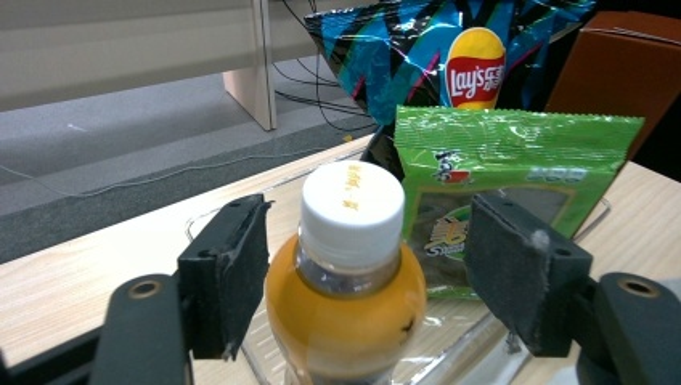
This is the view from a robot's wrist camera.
Question: What depth would a depth sensor at the camera report for the green snack bag at column 505, row 170, in centimetres? Tell me briefly.
Answer: Looks like 18 cm.

Question: Estimate how far from the lens the blue chips bag at column 418, row 48 is. In centimetres, please. Answer in a sentence.
Answer: It's 19 cm away.

Question: How far into the scene is the spot at column 302, row 255, counting from the camera, in centimetres? Answer in a sentence.
Answer: I'd say 11 cm.

